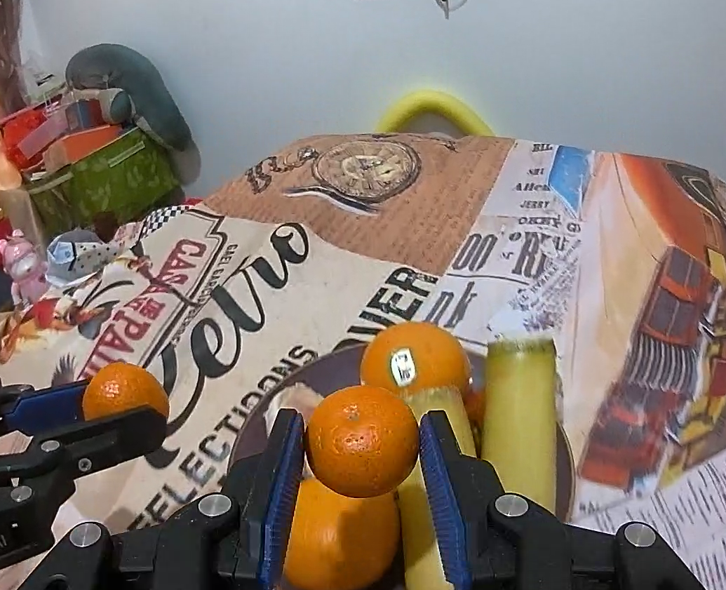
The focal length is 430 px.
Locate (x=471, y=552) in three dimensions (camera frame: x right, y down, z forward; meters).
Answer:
(0.020, 0.046, 0.066)

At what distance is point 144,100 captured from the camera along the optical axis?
4.205 feet

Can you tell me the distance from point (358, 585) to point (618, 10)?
130.8 centimetres

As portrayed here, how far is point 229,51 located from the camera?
4.062 feet

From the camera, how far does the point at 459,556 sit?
0.067 metres

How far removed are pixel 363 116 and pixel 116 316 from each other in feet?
3.620

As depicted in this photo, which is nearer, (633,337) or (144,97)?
(633,337)

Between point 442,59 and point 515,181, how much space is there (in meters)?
0.825

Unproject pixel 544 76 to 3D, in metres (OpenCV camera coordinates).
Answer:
(0.503, -0.612, 1.025)

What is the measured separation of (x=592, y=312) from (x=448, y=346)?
0.138 m

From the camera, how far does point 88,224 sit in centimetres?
126.5

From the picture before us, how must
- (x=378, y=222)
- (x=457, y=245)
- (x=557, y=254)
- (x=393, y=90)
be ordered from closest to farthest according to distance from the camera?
(x=557, y=254) → (x=457, y=245) → (x=378, y=222) → (x=393, y=90)

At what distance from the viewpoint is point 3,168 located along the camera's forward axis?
1.172 meters

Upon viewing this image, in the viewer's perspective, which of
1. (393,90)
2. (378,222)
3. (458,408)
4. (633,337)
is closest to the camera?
(458,408)

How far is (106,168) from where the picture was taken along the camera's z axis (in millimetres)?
1247

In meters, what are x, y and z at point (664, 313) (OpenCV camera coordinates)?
(0.242, 0.012, 0.288)

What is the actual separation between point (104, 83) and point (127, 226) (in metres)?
0.706

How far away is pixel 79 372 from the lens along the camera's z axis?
322 mm

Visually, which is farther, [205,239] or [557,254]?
[205,239]

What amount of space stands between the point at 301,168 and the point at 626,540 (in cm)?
51.7

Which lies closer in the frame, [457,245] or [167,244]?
[457,245]

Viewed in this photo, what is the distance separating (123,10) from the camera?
119.2cm

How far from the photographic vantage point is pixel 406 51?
1.107m
